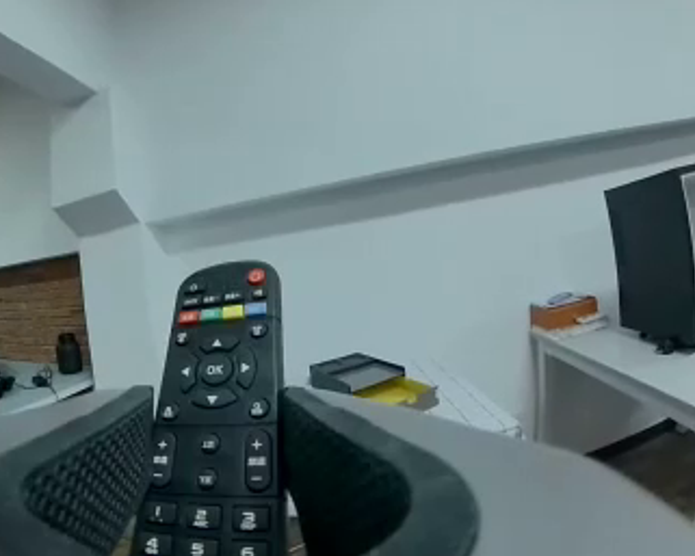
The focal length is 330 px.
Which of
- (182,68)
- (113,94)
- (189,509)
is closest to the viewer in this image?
(189,509)

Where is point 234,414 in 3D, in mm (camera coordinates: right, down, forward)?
(-35, 48, 106)

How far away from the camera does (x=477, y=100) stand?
1.256 m

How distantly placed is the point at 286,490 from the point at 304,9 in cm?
168.5

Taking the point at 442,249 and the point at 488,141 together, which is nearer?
the point at 488,141

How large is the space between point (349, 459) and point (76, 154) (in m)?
1.631

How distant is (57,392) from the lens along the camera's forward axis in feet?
3.580

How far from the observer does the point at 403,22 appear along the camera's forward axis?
122.7 centimetres

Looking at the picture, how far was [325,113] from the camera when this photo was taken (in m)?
1.244

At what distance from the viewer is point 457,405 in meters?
0.925

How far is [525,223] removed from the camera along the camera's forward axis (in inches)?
56.63

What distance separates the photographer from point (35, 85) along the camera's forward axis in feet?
2.696

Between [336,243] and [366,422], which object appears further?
[336,243]

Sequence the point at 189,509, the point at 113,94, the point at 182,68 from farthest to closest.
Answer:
the point at 182,68 > the point at 113,94 > the point at 189,509

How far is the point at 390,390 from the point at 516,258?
813mm

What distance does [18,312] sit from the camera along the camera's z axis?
144.1 centimetres

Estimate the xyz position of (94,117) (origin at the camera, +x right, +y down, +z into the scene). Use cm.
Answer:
(-108.3, -71.4, 104.1)

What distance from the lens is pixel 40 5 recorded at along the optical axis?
0.646 metres

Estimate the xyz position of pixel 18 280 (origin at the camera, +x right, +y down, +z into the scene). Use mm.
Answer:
(-2073, 103, 1424)

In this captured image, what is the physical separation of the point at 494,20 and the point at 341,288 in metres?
1.357

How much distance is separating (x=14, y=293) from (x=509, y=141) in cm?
287.8

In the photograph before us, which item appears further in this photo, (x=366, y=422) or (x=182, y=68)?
(x=182, y=68)

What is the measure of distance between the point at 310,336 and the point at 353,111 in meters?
0.955
